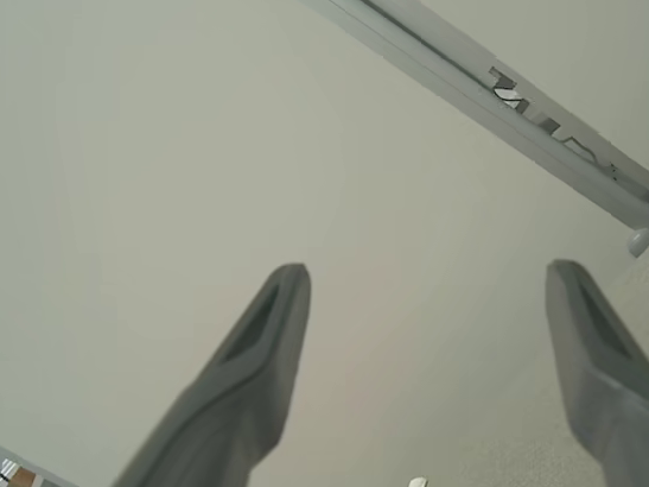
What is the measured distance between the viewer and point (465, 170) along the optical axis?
2.253 ft

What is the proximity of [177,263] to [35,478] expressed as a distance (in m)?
0.793

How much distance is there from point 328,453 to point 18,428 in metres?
0.553

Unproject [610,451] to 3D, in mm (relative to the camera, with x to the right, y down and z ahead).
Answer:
(39, 29, 76)

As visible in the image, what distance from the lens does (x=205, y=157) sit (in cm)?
77.7

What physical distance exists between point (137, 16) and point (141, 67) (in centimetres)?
5.9

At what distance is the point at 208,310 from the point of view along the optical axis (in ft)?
2.899

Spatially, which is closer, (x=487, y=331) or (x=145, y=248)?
(x=487, y=331)

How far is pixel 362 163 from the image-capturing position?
72.0 centimetres

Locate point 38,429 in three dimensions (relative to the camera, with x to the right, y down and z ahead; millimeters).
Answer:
(-485, 318, 1094)

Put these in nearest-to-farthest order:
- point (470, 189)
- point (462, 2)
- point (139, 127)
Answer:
point (462, 2) < point (470, 189) < point (139, 127)

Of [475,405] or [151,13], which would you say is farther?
[475,405]

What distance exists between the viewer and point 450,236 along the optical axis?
730 mm

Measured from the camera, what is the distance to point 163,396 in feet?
3.207

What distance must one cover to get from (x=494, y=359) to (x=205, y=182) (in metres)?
0.456

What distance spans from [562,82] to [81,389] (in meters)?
0.874

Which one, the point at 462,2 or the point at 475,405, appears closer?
the point at 462,2

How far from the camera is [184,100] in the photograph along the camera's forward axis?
751 millimetres

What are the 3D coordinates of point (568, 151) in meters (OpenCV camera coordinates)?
(0.285, -0.108, 0.646)

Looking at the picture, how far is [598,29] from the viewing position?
0.582 m

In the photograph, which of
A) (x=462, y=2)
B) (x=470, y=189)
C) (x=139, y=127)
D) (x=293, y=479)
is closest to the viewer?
(x=462, y=2)

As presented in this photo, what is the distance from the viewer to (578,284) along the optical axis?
0.312 feet

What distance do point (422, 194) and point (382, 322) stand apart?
201mm
